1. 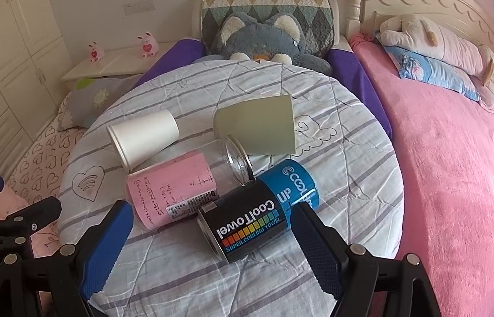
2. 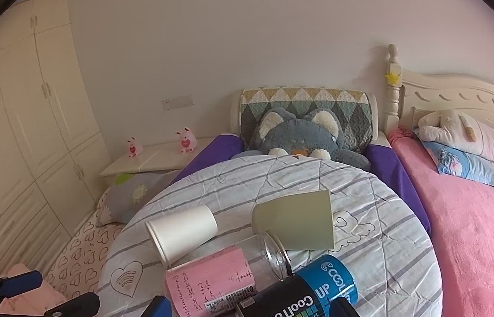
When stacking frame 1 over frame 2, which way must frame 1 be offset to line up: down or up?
Down.

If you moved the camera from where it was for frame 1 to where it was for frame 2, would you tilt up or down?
Up.

